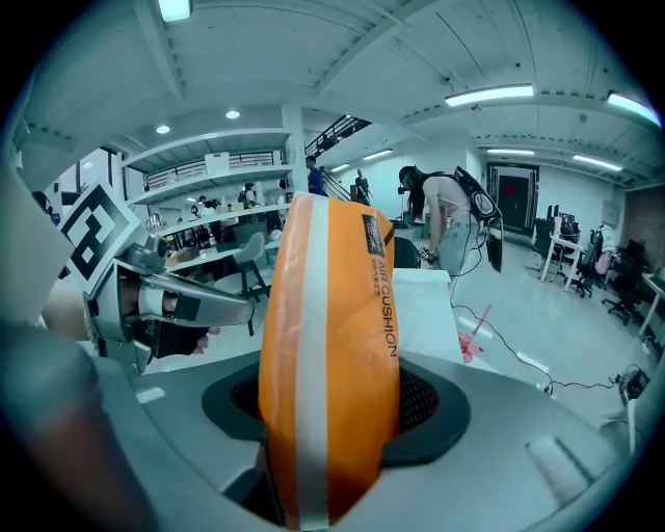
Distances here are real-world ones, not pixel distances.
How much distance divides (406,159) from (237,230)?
16.000ft

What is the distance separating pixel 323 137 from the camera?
5055 millimetres

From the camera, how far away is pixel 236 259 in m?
1.43

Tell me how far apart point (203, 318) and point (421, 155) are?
5274mm

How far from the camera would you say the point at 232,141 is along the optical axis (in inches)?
50.11

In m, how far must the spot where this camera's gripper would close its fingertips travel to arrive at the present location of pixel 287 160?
2.41

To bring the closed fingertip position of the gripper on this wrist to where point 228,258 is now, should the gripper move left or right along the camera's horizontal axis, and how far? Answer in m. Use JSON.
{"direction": "left", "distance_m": 1.018}

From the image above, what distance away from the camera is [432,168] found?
3.30m

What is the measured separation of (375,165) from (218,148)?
5012mm

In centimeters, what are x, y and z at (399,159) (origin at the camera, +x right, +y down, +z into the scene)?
(203.9, -342.4, 400.3)

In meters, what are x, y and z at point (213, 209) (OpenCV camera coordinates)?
(-1.199, -0.626, 1.302)

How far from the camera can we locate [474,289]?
155.0cm

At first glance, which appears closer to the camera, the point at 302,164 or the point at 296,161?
the point at 296,161

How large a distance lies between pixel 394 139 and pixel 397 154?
19.56 inches

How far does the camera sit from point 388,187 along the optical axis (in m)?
4.70

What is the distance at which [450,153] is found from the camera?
2.77m

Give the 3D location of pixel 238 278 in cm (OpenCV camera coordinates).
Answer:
(-87.3, 7.0, 133.0)

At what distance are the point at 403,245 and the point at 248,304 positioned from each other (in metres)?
0.73

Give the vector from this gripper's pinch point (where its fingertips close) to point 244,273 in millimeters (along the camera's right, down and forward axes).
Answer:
(-657, -35, 990)

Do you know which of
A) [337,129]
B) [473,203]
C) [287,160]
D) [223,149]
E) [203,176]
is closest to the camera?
[473,203]

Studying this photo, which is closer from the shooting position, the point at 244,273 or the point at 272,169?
the point at 244,273

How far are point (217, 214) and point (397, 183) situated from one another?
4.91m

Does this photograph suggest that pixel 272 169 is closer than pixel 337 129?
Yes

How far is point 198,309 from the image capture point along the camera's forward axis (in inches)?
4.27

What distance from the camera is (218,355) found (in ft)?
3.48

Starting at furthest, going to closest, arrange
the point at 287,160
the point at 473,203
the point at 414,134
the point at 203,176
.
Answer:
the point at 414,134
the point at 287,160
the point at 203,176
the point at 473,203
